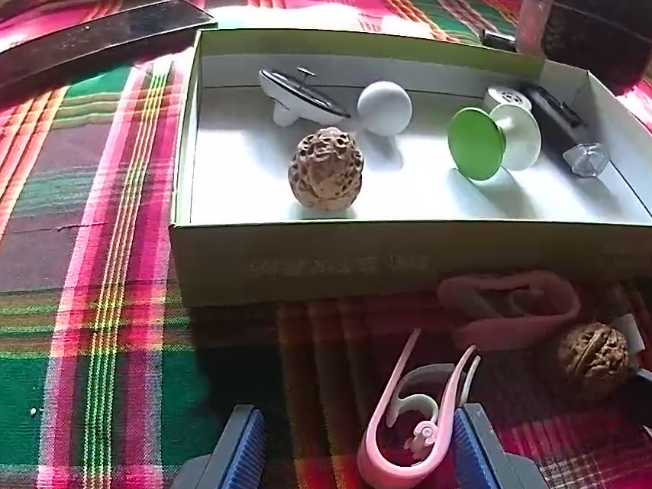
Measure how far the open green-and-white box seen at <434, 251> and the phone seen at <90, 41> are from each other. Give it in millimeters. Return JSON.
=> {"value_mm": 259}
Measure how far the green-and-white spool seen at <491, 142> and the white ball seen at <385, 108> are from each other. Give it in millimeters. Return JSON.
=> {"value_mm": 51}
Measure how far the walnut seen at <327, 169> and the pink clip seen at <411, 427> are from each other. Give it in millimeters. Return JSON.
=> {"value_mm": 90}
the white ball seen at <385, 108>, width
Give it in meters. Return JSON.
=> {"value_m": 0.026}
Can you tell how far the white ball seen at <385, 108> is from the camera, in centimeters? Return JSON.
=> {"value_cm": 20.5}
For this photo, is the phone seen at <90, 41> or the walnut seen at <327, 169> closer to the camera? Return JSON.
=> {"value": "walnut"}
